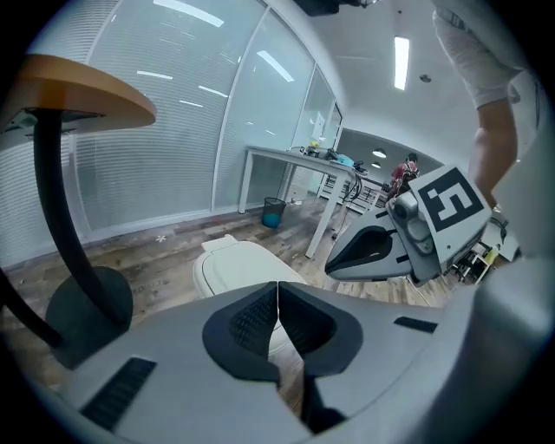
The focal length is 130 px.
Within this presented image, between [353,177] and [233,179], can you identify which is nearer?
[353,177]

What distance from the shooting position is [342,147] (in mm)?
4699

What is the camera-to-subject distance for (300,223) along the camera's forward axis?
1634mm

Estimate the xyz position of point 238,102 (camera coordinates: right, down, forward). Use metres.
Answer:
(-0.344, -1.045, 0.903)

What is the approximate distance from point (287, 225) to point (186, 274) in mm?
1106

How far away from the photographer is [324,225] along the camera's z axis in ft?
3.10

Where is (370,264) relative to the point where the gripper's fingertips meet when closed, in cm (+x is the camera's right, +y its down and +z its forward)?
(9.7, -0.4, 1.6)

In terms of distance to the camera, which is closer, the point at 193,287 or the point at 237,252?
the point at 237,252

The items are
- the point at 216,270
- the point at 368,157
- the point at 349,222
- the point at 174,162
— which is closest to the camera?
the point at 216,270

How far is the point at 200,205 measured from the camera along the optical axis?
1.14 m

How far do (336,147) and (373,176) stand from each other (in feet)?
9.28

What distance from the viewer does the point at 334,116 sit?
2408 millimetres

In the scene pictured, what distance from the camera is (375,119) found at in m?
2.44

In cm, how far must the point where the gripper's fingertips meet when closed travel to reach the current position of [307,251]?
99.5

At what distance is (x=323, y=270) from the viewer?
37.69 inches

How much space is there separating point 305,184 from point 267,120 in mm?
1525

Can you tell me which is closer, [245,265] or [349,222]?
[245,265]

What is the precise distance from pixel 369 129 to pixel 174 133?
4.11 metres

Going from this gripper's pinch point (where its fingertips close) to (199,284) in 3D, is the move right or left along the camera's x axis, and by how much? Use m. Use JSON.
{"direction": "left", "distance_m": 0.175}

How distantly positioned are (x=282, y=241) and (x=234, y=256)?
2.851 feet

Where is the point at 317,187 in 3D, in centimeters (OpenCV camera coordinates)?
(107.8, -88.2, 338.2)

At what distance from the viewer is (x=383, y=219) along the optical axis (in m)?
0.14

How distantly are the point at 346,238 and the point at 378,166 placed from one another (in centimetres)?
607.0

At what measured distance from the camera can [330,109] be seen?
211.9 centimetres

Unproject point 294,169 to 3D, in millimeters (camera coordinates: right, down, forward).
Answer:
(267, -819, 2010)

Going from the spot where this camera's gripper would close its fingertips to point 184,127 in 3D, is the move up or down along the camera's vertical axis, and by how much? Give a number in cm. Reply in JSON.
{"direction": "up", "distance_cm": 73.4}

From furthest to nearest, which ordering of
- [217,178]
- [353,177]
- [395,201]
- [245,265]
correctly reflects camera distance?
[217,178]
[353,177]
[245,265]
[395,201]
